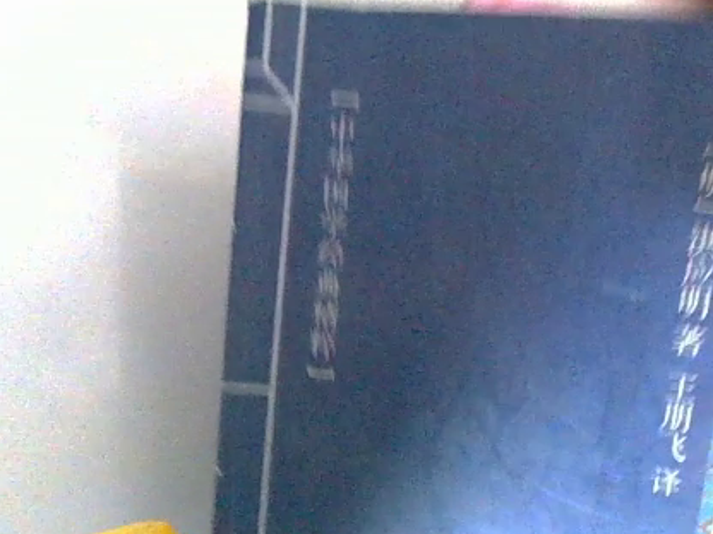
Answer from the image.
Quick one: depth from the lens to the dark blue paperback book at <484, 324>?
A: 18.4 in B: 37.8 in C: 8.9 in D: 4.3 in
D: 4.3 in
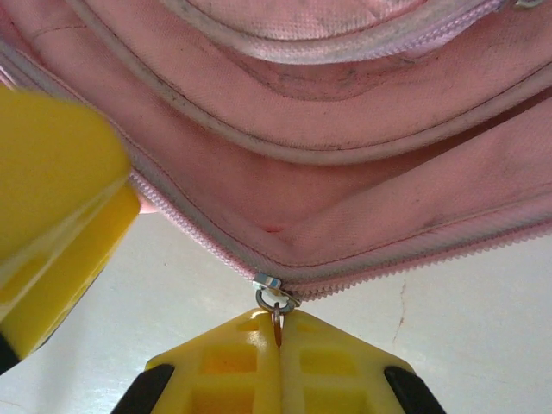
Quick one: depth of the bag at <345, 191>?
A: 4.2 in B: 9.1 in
A: 4.2 in
